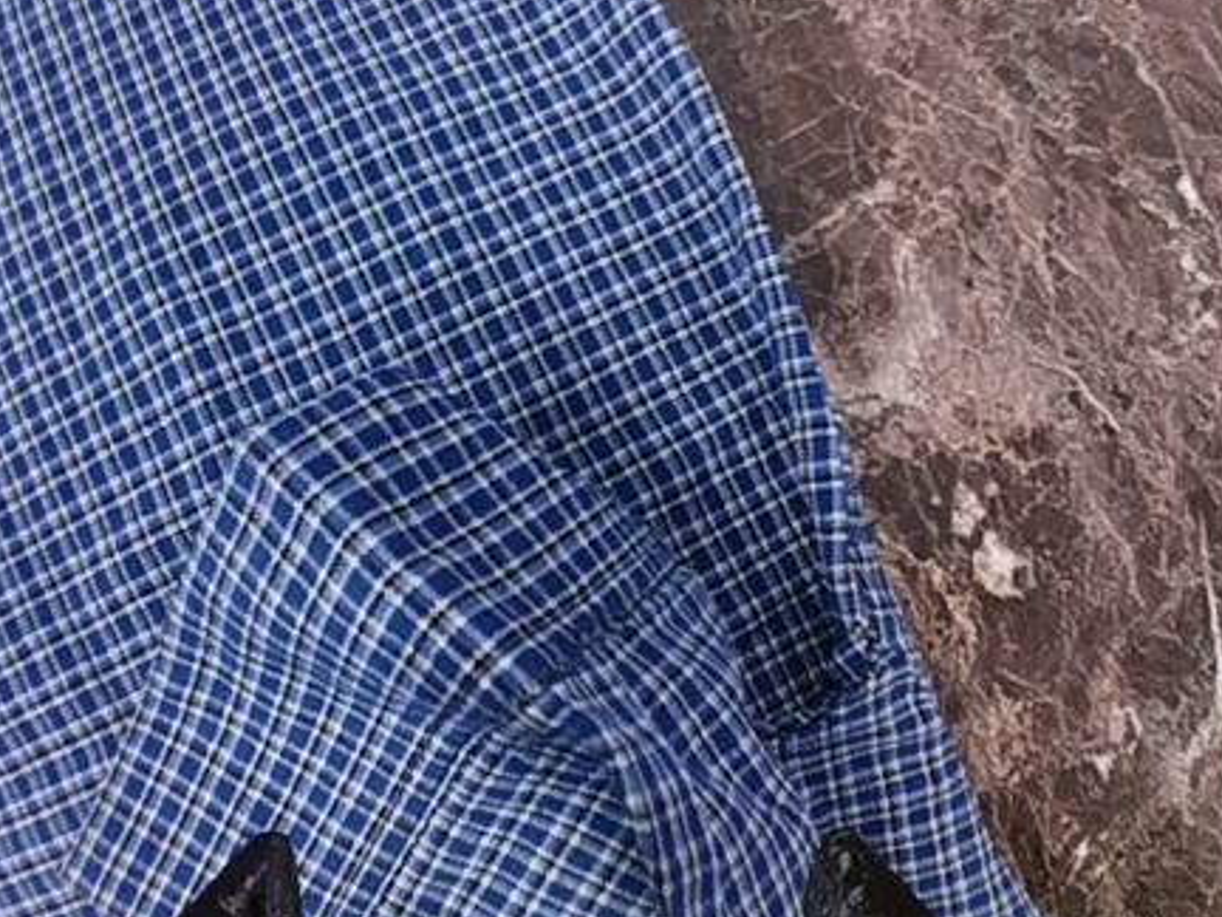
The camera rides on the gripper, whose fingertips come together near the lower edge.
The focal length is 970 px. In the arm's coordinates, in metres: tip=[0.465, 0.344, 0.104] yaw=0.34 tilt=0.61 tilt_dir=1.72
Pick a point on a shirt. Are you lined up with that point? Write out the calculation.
Shirt: at (493, 615)
Going straight down, the gripper lands at: (517, 778)
Gap right in the image ≈ -0.005 m
Gap up in the image ≈ 0.026 m
Image right, in the arm's axes = (cos(yaw), sin(yaw)) = (cos(0.34), sin(0.34)) = (0.943, 0.333)
Image up, in the arm's axes = (-sin(yaw), cos(yaw)) = (-0.333, 0.943)
Move = gap right × image right + gap up × image up = -0.005 × (0.943, 0.333) + 0.026 × (-0.333, 0.943) = (-0.013, 0.023) m
New position = tip + move = (0.465, 0.344) + (-0.013, 0.023) = (0.452, 0.367) m
Length of the move = √((-0.013)² + 0.023²) = 0.026 m
Lined up (within 0.02 m)? 0.026 ≥ 0.02, so no
